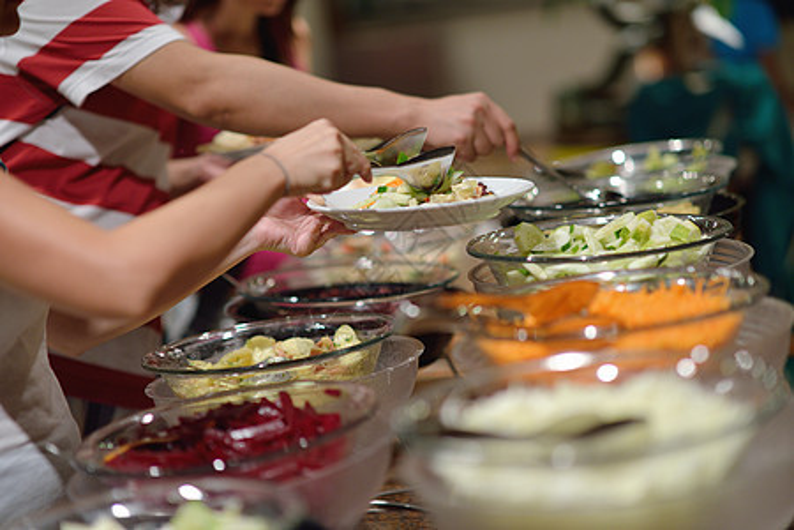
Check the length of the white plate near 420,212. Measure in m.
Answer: About 0.22 m
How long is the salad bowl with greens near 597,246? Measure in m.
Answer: About 0.26 m
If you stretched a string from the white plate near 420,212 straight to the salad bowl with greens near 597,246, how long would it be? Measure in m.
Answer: About 0.18 m
